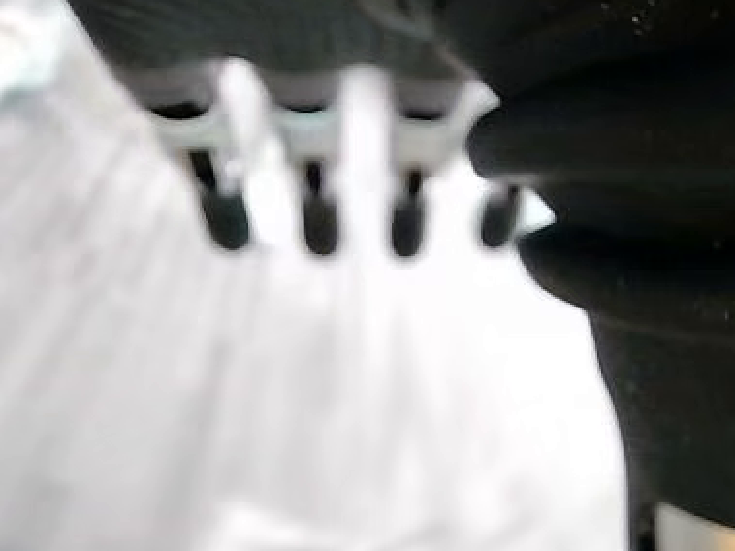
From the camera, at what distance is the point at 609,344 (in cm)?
7.8

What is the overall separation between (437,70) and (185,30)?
0.037 metres

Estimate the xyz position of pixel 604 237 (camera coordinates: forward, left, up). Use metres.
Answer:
(0.070, -0.027, 0.004)

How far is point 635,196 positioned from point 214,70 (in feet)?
0.227

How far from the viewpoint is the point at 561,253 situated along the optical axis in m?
0.073

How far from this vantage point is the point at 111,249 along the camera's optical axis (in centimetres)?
92.6

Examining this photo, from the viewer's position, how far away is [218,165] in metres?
0.133

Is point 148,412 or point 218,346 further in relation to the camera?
point 218,346

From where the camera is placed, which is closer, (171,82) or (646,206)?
(646,206)

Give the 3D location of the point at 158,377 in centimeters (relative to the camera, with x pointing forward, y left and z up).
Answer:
(81.2, 30.2, -14.6)

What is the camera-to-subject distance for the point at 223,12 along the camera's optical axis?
84mm

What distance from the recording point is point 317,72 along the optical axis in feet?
0.309

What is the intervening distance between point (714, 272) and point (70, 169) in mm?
1083

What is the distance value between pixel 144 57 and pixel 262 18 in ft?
0.070

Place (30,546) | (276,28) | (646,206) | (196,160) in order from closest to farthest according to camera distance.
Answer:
(646,206), (276,28), (196,160), (30,546)

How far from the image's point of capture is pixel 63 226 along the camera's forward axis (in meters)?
0.881

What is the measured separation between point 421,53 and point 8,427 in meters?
0.689

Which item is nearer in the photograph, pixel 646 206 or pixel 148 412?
pixel 646 206

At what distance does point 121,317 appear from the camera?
2.755 feet

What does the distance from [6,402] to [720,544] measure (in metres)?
0.731

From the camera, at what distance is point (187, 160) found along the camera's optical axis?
0.430ft

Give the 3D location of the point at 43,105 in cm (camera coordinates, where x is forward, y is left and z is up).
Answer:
(105.2, 56.9, 29.3)

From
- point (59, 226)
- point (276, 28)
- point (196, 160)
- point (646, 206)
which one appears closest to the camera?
point (646, 206)
